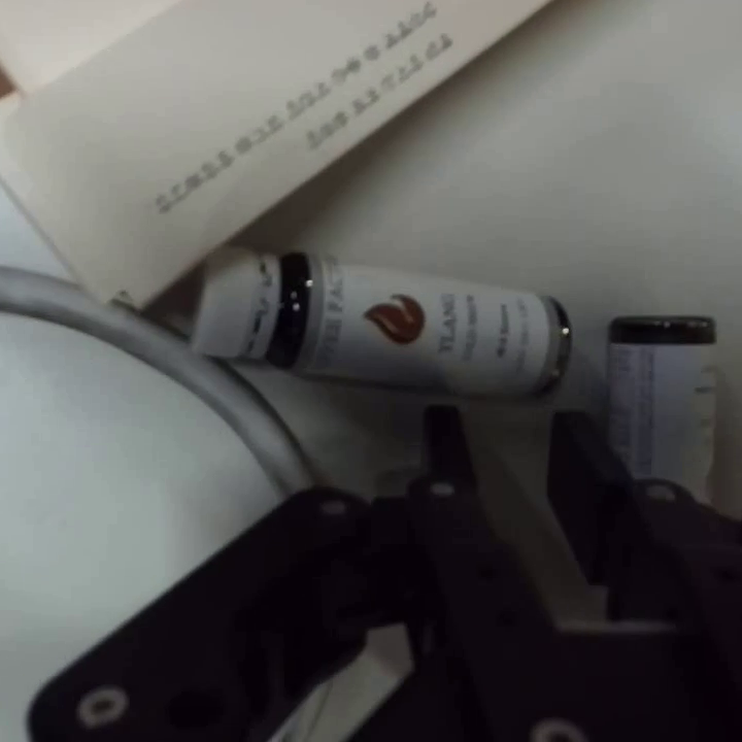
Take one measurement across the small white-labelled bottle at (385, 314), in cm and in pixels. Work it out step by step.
Real span ≈ 2.4 cm
Edges: (374, 382), (393, 271)
Apparent span = √((393 - 374)² + (382 - 271)²) = 113 px
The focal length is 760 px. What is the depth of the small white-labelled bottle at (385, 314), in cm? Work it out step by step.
Depth = focal length · real span / apparent span = 760 · 2.4 / 113 = 16.1 cm
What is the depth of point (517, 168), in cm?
18.1
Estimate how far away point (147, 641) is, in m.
0.090
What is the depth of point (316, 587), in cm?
11.0
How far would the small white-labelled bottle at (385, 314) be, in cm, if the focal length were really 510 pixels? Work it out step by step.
Depth = focal length · real span / apparent span = 510 · 2.4 / 113 = 10.8 cm
